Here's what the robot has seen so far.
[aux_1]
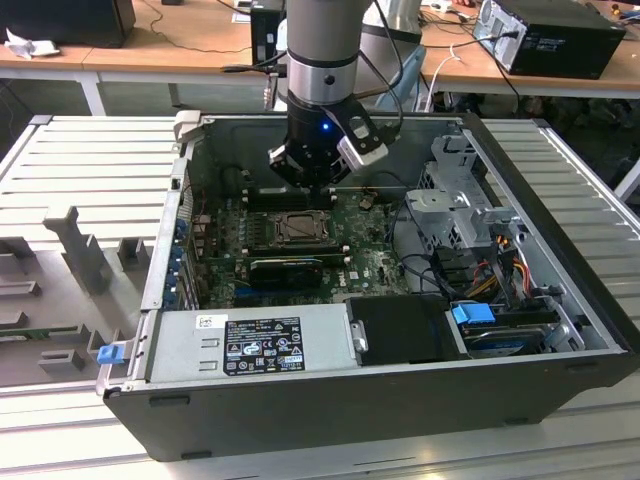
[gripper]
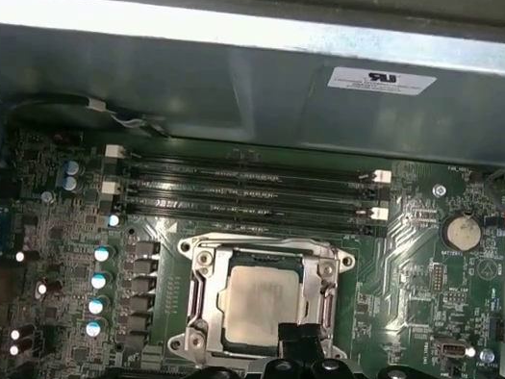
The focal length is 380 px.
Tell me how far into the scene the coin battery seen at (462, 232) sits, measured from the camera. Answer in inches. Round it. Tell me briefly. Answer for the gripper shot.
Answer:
Measured from the camera, the coin battery seen at (462, 232) is 9in away.
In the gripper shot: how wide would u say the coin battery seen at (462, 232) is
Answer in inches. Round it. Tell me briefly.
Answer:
The breadth of the coin battery seen at (462, 232) is about 1in.
